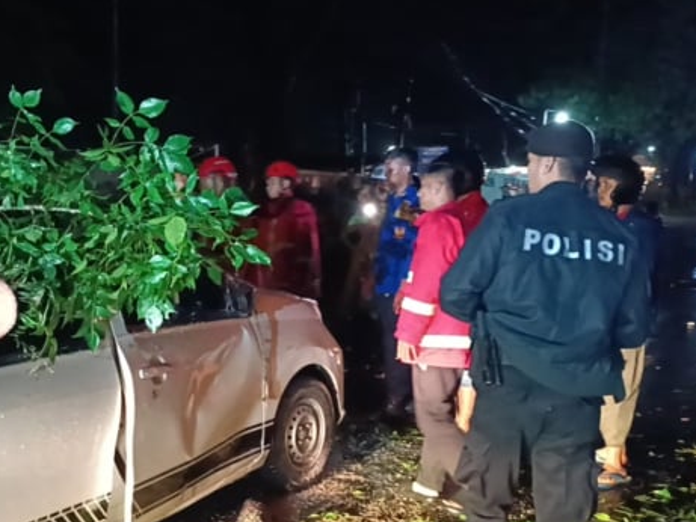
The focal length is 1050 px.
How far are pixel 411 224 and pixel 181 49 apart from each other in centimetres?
876

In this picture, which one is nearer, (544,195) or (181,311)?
(544,195)

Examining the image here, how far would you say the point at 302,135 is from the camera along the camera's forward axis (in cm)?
2065

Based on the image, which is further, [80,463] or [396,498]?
[396,498]

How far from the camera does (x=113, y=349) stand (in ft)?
13.1

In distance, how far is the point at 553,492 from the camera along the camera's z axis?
3848 mm

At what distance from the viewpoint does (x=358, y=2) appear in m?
17.3

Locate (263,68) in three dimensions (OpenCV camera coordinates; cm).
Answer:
(-124, -283, 1549)

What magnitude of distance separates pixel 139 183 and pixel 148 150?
0.12 metres

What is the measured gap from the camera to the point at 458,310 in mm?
3818

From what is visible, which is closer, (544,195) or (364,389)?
(544,195)

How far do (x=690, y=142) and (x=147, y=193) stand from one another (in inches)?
1876

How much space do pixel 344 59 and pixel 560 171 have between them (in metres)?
14.8

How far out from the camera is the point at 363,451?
21.3 ft

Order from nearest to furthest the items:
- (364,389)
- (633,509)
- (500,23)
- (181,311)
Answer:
(181,311) < (633,509) < (364,389) < (500,23)

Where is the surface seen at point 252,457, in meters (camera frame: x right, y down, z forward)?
(-0.47, 0.96, 5.14)

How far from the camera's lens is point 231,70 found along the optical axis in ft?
49.1

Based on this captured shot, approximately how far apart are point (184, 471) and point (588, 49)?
29951 mm

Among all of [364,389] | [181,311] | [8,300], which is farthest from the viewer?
[364,389]

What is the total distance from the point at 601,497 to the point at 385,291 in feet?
6.44

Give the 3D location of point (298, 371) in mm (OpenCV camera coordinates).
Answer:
(-263, 585, 5551)

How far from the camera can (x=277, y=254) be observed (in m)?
7.17

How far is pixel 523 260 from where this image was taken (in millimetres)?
3693
